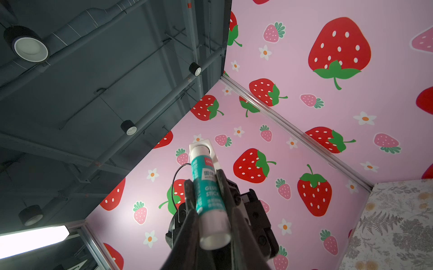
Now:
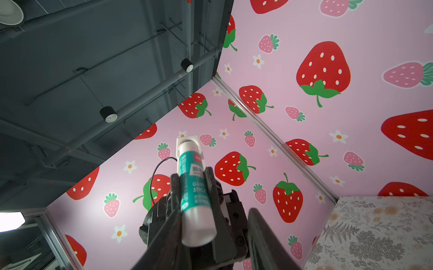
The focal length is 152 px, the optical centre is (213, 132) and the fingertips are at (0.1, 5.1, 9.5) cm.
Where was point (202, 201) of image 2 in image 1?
[216, 204]
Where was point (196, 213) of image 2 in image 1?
[210, 217]
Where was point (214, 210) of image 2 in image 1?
[228, 212]
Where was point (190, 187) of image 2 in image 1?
[203, 191]
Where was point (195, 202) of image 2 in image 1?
[209, 206]
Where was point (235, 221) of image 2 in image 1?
[255, 221]
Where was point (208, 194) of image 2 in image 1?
[221, 197]
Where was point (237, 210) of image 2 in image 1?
[256, 209]
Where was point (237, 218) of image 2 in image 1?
[257, 217]
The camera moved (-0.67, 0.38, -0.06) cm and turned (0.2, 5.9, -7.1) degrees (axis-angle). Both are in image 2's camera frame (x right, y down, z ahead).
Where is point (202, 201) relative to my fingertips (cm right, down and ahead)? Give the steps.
Same point in image 1: (216, 204)
Lens distortion: small
Without the rotation = (216, 204) rotated by (-0.2, -5.9, 7.1) degrees = (191, 204)
Parallax in x = 191 - 202 = -11 px
Pixels from centre = 191 - 213 = -22 px
Depth = (focal length * move right - pixels from centre * move ahead) / parallax = (152 * (-0.67) - (-22) * (-0.06)) / (-11) = (-101.84 - 1.32) / (-11) = -103.16 / (-11) = 9.4 cm
Right of the camera ~ -0.7 cm
Down from the camera ~ 4.0 cm
From the fingertips = (right, down, depth) - fingertips = (-0.7, 4.0, 9.4) - (0.1, 5.1, 9.5) = (-0.8, -1.1, -0.1) cm
Between the fingers? maybe
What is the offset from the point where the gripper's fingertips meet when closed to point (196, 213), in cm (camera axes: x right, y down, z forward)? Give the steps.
Same point in image 1: (210, 217)
Lens distortion: small, but non-square pixels can throw off triangulation
Depth by eye ~ 8.9 cm
Right of the camera ~ -1.1 cm
Down from the camera ~ 4.4 cm
From the fingertips = (right, down, depth) - fingertips = (-1.1, 4.4, 8.9) - (0.1, 5.1, 9.5) = (-1.2, -0.7, -0.6) cm
Between the fingers? yes
